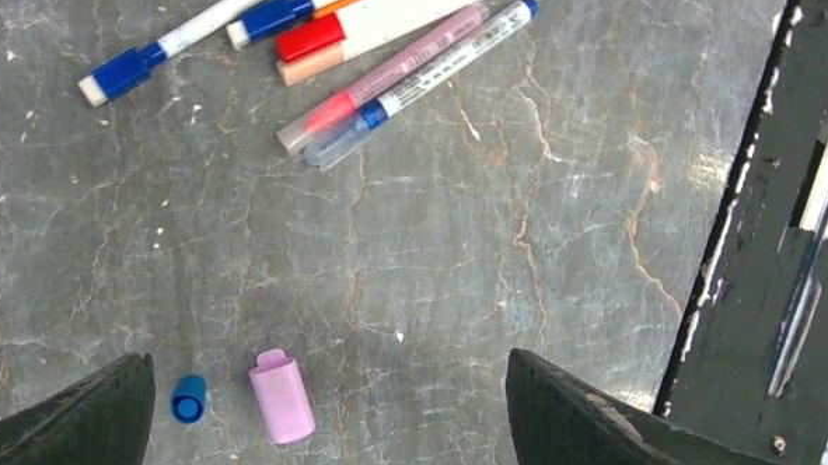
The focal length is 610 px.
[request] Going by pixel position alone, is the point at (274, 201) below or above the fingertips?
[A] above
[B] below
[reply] [A] above
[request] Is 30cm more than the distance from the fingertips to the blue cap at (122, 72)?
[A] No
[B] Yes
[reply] [B] Yes
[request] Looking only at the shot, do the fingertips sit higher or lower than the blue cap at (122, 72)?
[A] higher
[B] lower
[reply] [B] lower
